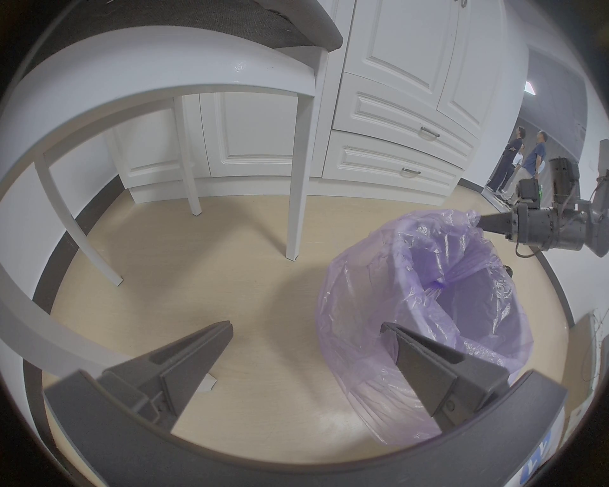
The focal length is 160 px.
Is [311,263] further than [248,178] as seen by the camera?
No

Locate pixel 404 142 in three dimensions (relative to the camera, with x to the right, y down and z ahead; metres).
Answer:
(0.378, -0.385, 0.503)

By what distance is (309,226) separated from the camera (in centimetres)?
52.4

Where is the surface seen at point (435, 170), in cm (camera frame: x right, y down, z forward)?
(61.9, -34.9, 60.8)

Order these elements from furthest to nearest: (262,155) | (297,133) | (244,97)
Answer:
(262,155)
(244,97)
(297,133)

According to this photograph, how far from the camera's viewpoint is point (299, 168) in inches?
9.85

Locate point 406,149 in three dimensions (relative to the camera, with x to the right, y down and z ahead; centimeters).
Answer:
(39.9, -37.1, 52.7)

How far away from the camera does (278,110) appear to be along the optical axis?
0.40 metres

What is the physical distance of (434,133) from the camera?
1.521 feet

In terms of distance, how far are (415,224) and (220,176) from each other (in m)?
0.59

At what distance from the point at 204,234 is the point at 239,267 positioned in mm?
175

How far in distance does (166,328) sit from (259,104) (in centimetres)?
60.9

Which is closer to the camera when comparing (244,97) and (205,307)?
(205,307)

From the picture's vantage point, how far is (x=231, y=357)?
25.1cm

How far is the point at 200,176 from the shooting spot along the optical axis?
19.53 inches

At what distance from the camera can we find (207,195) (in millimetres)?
572

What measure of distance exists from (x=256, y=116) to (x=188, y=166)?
0.24m

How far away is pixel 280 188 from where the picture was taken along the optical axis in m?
0.61

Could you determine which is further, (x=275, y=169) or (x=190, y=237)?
(x=275, y=169)

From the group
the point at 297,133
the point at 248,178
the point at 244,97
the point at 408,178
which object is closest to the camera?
the point at 297,133

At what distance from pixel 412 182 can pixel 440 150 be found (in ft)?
0.65

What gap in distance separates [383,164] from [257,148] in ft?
1.55

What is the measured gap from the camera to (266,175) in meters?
0.56
